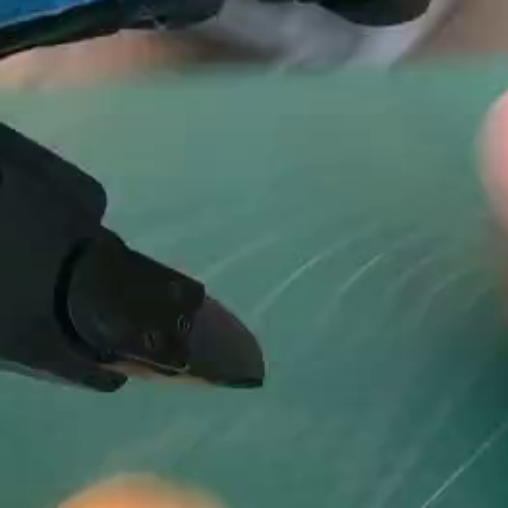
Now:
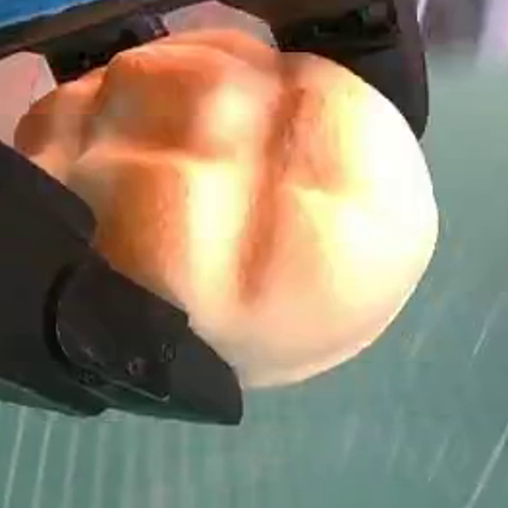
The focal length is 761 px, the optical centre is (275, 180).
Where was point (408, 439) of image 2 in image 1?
[302, 418]
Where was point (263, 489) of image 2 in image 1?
[182, 464]
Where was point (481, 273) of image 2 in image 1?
[364, 270]
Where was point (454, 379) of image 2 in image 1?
[340, 365]
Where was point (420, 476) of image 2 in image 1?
[311, 448]
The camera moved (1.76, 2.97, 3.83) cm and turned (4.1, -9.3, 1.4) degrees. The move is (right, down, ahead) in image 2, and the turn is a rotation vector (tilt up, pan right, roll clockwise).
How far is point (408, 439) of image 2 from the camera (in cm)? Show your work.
Same point in image 1: (302, 418)
Lens distortion: small
Without the rotation = (302, 418) rotated by (-4.1, 9.3, -1.4) degrees = (437, 483)
Parallax in y = 483 - 439 = 44 px
Pixels from centre = 483 - 180 = 303 px
Depth = (focal length · move down - pixels from centre · move ahead) / parallax = (761 · 2.97 - 303 · 3.83) / 44 = (2260.17 - 1160.49) / 44 = 1099.68 / 44 = 25.0 cm
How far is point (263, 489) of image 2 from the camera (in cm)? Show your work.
Same point in image 1: (182, 464)
Lens distortion: small
Without the rotation = (182, 464) rotated by (-4.1, 9.3, -1.4) degrees = (313, 527)
Parallax in x = 313 - 263 = 50 px
Pixels from centre = 313 - 275 = 38 px
Depth = (focal length · move right - pixels from centre · move ahead) / parallax = (761 · 1.76 - 38 · 3.83) / 50 = (1339.36 - 145.54) / 50 = 1193.82 / 50 = 23.9 cm
